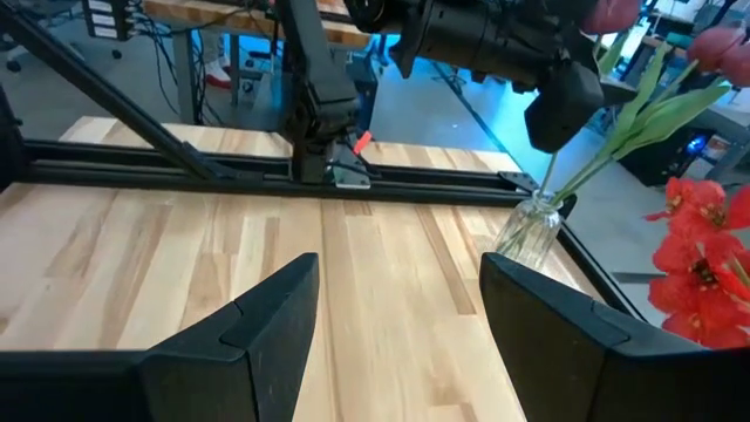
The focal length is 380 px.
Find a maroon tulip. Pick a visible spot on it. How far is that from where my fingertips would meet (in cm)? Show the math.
Where the fingertips would meet: at (409, 271), depth: about 10.9 cm
Maroon tulip: at (607, 22), depth: about 29.5 cm
Ahead = object depth - fingertip depth = 29.5 - 10.9 = 18.6 cm
Right of the fingertips: about 17.4 cm
Down from the fingertips: about -16.3 cm
Distance = sqrt(ahead^2 + right^2 + down^2) = sqrt(18.6^2 + 17.4^2 + (-16.3)^2) = 30.2 cm
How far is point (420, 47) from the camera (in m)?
0.316
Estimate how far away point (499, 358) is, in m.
0.383
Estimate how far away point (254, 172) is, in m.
0.534
